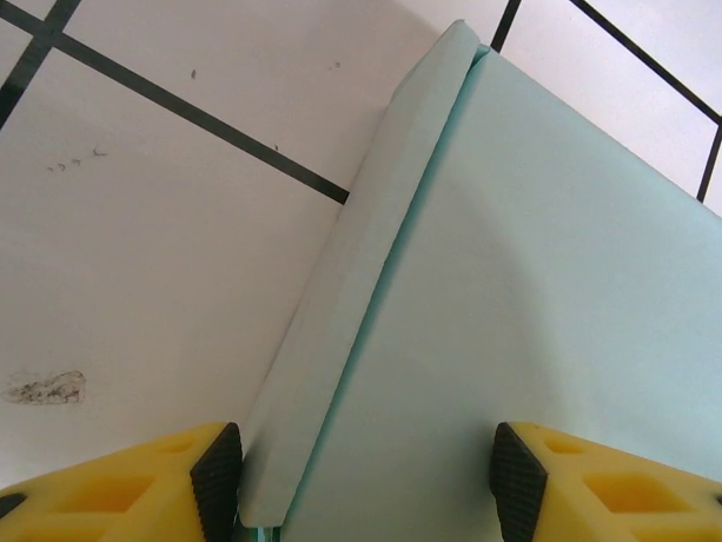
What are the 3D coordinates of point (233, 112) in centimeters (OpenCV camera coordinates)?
(-3.2, -4.0, 11.6)

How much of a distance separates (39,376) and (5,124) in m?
0.055

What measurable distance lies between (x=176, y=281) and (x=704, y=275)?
127 millimetres

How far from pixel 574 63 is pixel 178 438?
6.32 inches

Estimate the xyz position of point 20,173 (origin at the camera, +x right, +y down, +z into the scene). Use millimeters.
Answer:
(-74, -21, 100)

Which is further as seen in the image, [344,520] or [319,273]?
[319,273]

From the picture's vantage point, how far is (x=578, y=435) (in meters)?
0.099

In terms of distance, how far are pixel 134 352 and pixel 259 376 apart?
2.9 cm

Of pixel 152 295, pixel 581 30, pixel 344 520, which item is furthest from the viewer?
pixel 581 30

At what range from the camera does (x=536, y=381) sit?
9.5 centimetres

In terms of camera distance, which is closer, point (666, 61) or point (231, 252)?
point (231, 252)

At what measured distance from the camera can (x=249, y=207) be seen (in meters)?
0.117

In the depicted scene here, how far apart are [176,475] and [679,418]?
4.34 inches

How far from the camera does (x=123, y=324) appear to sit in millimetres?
106

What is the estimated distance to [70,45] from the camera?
0.343ft

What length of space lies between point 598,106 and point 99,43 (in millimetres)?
150

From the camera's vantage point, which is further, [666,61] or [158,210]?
[666,61]

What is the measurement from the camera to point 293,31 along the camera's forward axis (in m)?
0.122

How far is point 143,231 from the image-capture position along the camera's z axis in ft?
0.355

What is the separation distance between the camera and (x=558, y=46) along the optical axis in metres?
0.153

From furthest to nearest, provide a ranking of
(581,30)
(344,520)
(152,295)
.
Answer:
(581,30)
(152,295)
(344,520)

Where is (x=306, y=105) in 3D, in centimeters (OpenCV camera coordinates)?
(-1.4, -4.4, 12.3)

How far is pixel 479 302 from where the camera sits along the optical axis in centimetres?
9.1
